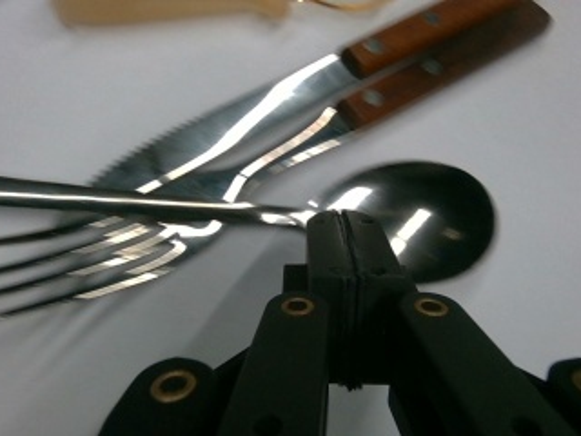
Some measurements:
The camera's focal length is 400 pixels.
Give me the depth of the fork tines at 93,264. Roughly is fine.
About 11 centimetres.
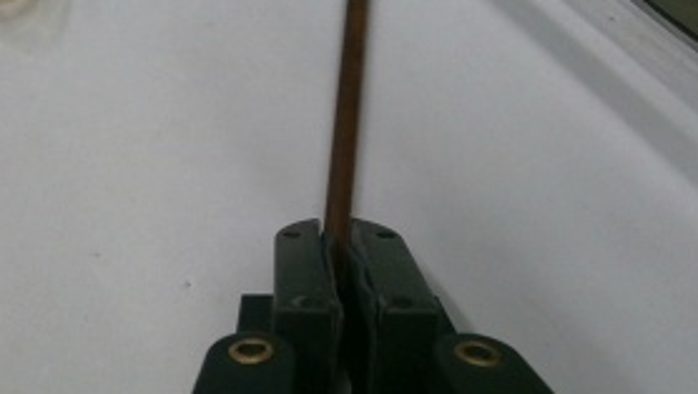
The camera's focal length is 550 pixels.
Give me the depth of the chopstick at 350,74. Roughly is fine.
About 14 centimetres.
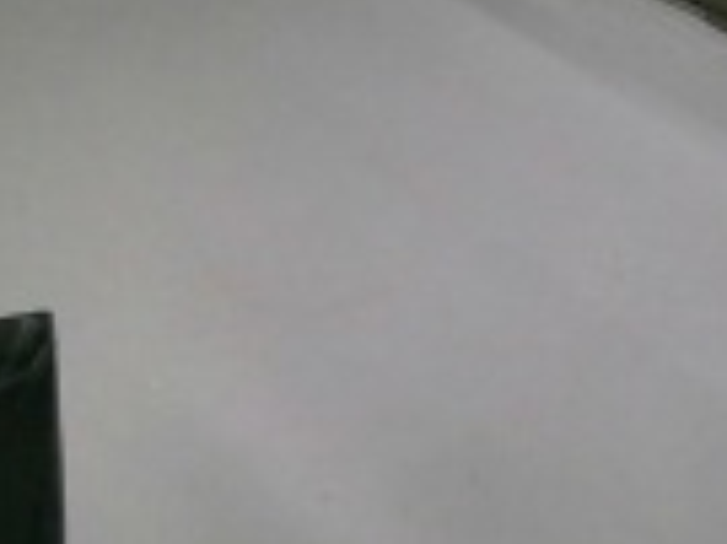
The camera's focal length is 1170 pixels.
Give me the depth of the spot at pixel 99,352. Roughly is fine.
About 18 centimetres.
